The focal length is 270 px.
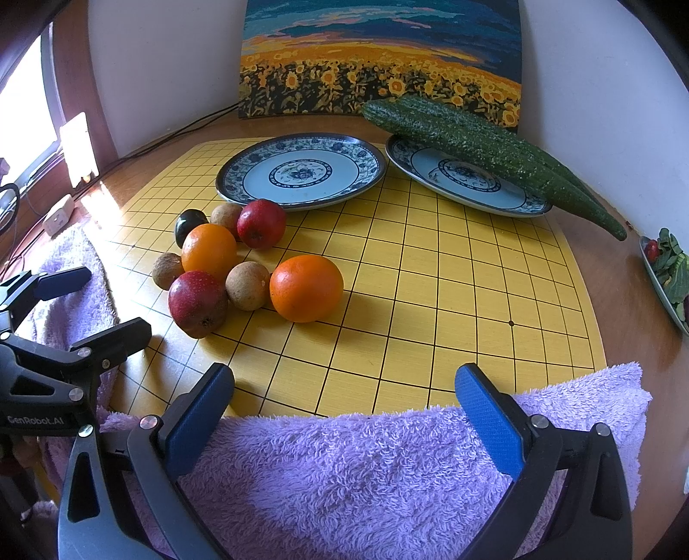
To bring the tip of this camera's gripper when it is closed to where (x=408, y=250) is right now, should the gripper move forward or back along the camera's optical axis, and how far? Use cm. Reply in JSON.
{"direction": "forward", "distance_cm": 3.5}

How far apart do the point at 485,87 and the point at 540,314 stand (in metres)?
0.40

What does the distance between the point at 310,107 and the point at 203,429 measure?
0.45 meters

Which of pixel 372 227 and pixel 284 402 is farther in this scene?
pixel 372 227

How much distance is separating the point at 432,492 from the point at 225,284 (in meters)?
0.13

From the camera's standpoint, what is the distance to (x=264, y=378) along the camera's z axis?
11.4 cm

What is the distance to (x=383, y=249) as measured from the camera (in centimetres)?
16.5

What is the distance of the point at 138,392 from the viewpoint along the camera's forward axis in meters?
0.10

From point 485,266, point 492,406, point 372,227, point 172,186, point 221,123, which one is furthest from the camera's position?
point 221,123

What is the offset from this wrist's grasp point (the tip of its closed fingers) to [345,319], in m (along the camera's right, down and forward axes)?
(-0.001, -0.021, 0.004)

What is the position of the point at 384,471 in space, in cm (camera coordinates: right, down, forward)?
(1.4, 6.3, 7.6)

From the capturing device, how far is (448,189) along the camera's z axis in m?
0.20

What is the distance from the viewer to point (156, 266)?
13.1 cm

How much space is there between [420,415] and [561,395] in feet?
0.25

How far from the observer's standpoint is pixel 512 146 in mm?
195

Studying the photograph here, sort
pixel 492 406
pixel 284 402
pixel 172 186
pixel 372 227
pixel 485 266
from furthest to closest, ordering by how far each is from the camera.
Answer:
pixel 172 186, pixel 372 227, pixel 485 266, pixel 284 402, pixel 492 406

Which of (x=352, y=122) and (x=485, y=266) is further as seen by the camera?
(x=352, y=122)

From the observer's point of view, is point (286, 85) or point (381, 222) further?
point (286, 85)

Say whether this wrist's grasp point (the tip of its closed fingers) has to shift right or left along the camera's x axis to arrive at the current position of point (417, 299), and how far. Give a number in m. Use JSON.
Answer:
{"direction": "right", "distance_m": 0.038}

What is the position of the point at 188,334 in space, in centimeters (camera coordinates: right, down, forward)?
(-7.8, 2.3, 11.5)

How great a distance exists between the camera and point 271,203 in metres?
0.15

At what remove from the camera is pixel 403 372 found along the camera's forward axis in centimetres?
11.6

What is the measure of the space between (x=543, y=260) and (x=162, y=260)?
266 mm

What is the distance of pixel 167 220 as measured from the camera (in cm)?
19.0

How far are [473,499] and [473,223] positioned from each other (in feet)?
0.60

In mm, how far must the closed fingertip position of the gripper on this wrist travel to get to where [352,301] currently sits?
33

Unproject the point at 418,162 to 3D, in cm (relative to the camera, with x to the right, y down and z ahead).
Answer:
(7.2, -12.5, 23.3)
